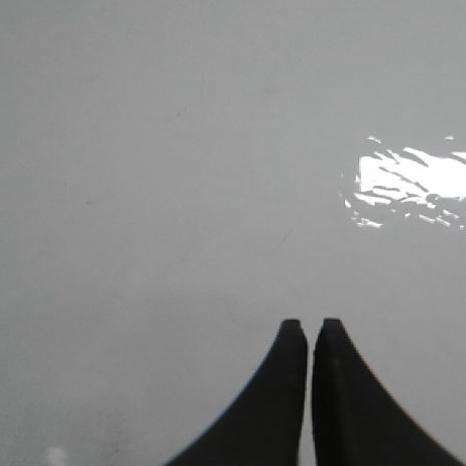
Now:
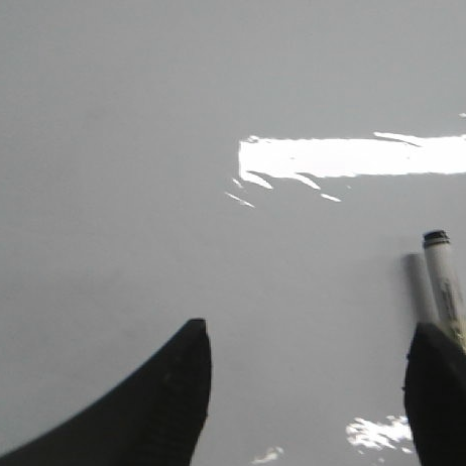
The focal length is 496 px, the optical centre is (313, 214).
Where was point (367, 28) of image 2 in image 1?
out of view
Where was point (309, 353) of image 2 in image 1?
[465, 338]
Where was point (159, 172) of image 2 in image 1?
[323, 154]
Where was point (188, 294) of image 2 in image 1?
[346, 267]
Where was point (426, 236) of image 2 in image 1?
out of view
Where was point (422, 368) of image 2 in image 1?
on the gripper
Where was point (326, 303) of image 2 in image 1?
out of view
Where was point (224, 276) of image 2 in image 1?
[381, 254]
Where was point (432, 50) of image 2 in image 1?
out of view
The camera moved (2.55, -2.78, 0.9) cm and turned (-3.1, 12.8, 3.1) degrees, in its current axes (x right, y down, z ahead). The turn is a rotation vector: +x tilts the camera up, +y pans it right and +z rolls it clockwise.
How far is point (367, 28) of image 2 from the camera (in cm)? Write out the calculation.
Same point in image 1: out of view, so can't triangulate
Depth by eye ≈ 35.2 cm
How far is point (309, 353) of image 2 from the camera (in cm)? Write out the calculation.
Same point in image 1: (465, 338)
Lens distortion: small
Corrected for the turn = (465, 338) rotated by (3.1, -12.8, -3.1) degrees = (354, 300)
Disparity in y = 300 - 353 = -53 px
Pixels from centre = 300 - 214 = 86 px
Depth = (focal length × move down - pixels from centre × move ahead) / disparity = (496 × (-2.78) - 86 × 0.9) / (-53) = (-1378.88 - 77.4) / (-53) = -1456.28 / (-53) = 27.5 cm
